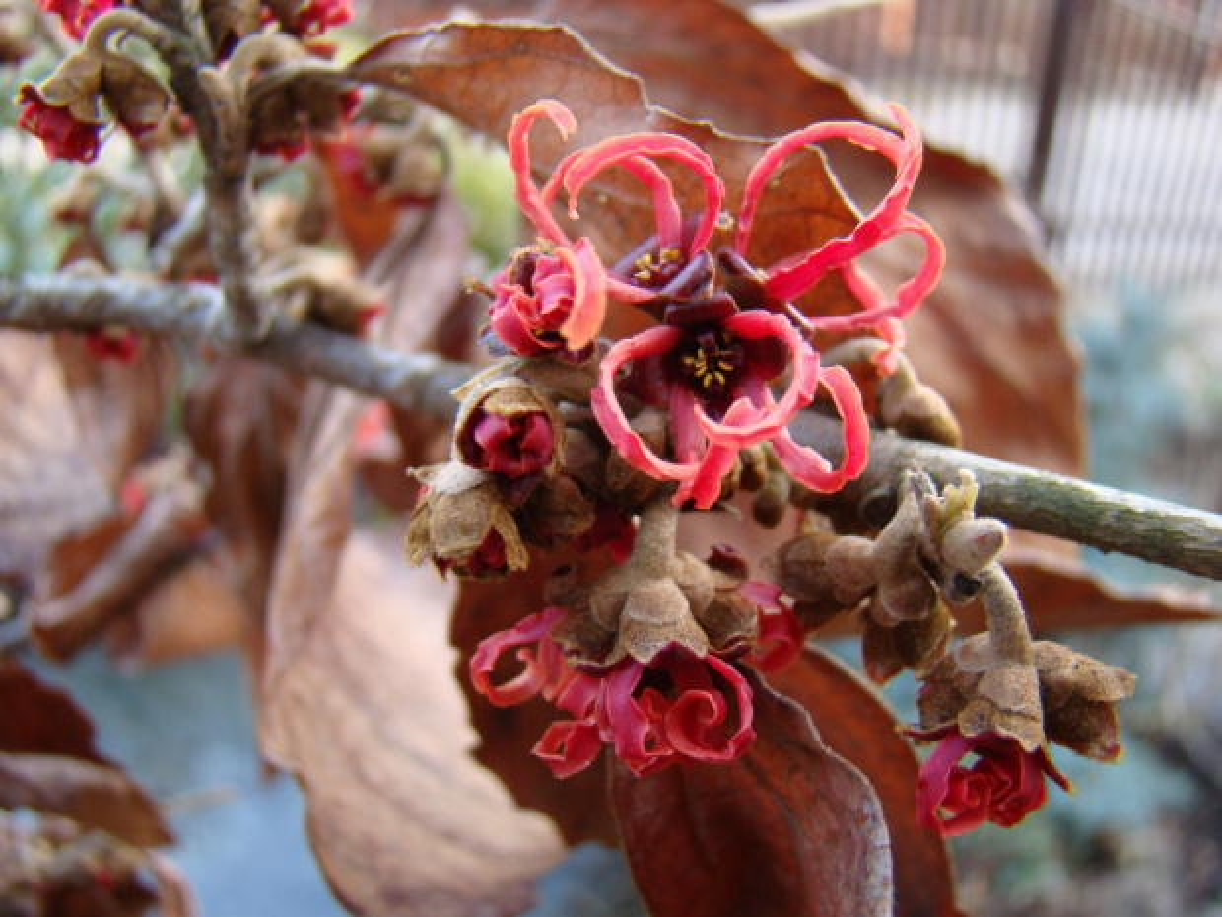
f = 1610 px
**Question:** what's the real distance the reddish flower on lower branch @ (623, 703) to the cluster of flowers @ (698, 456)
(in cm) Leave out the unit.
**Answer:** 1.4

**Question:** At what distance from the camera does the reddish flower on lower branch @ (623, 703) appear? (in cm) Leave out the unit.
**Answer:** 8.9

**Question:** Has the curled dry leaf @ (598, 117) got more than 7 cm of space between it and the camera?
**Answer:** yes

